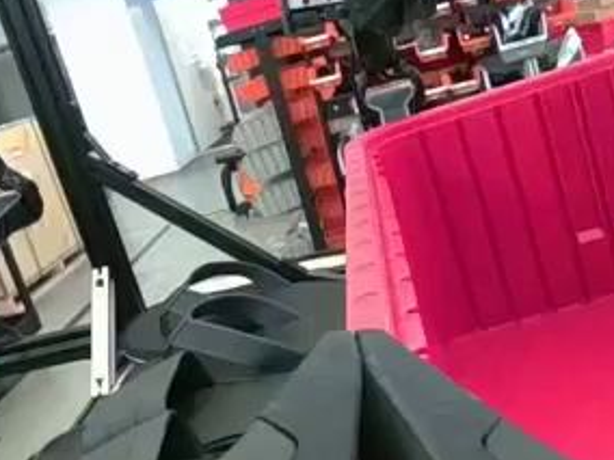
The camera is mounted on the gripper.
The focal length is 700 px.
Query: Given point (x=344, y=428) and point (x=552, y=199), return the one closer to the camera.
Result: point (x=344, y=428)
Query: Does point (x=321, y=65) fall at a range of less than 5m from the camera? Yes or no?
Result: yes
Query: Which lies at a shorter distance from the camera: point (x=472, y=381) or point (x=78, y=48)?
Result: point (x=472, y=381)
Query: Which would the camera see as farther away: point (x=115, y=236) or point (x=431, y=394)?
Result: point (x=115, y=236)
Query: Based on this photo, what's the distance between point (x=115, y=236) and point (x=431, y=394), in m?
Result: 0.754
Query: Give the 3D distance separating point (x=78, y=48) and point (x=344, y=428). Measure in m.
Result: 5.376
